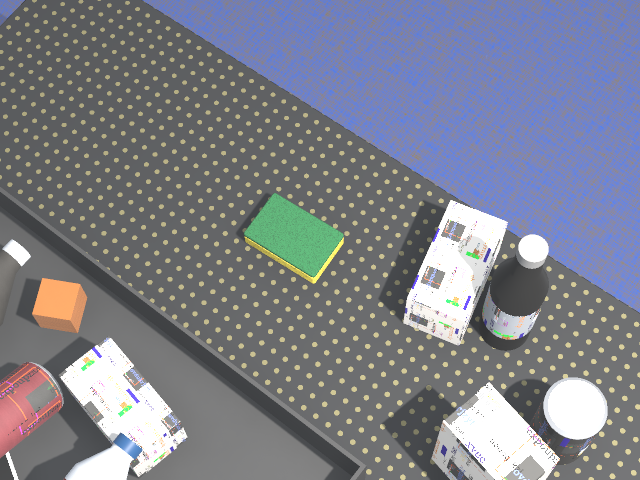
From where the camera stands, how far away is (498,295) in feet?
4.275

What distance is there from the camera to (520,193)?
8.375 ft

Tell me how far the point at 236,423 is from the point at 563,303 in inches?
15.95

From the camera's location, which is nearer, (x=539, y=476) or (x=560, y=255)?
(x=539, y=476)

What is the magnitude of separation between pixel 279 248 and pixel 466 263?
224 mm

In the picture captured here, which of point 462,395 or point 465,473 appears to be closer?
point 465,473

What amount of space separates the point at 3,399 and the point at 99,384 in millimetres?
102

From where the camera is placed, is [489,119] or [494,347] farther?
[489,119]

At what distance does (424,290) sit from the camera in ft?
4.487

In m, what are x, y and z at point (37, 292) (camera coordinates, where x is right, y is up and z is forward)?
(-0.333, -0.062, 1.458)

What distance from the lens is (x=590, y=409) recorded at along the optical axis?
1272 millimetres

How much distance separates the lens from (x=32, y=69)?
1.583 m

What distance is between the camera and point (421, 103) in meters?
2.640

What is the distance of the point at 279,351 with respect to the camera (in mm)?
1429

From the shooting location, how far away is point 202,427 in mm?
1391

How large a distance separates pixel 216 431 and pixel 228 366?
0.090 meters

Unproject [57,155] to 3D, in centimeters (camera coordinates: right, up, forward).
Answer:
(-32.5, 10.5, 153.3)
